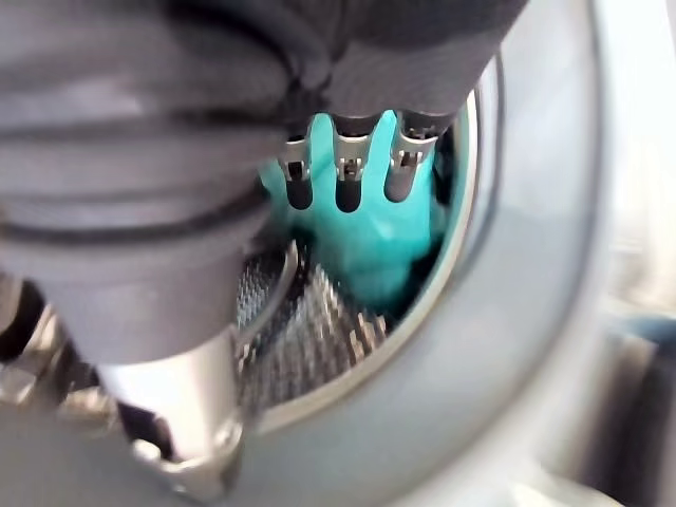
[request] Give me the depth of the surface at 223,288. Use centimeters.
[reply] 5.5 cm, roughly.
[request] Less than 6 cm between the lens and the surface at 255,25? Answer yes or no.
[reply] yes
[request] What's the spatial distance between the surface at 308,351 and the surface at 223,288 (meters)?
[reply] Best guess: 0.058 m.
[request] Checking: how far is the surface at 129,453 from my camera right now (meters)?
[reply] It's 0.093 m away.
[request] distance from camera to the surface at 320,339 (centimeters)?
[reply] 10.9 cm or so.
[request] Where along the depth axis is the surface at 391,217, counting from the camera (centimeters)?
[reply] I'd say 14.1 cm.
